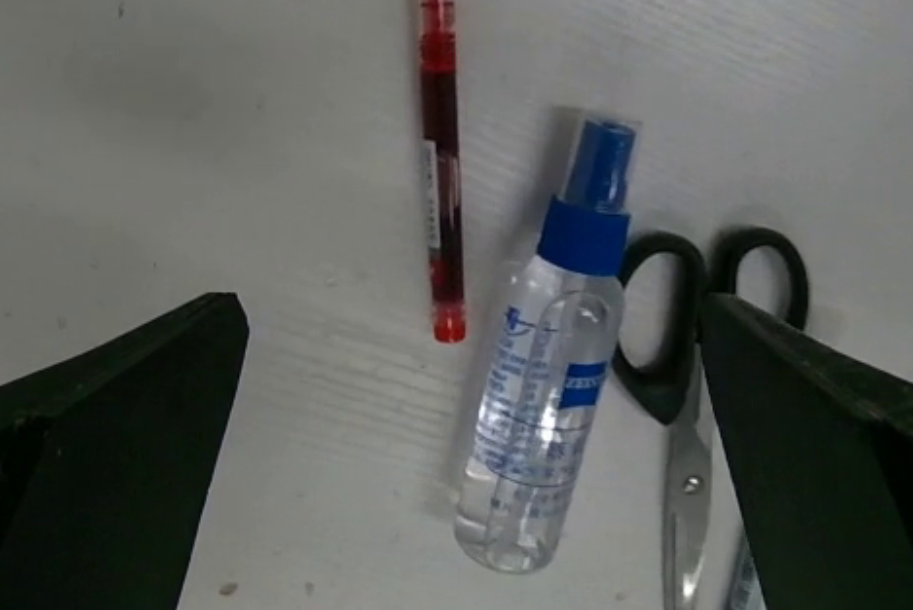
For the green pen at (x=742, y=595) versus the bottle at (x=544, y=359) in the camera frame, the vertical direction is down.
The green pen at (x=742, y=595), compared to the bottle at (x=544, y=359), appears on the right side in the image.
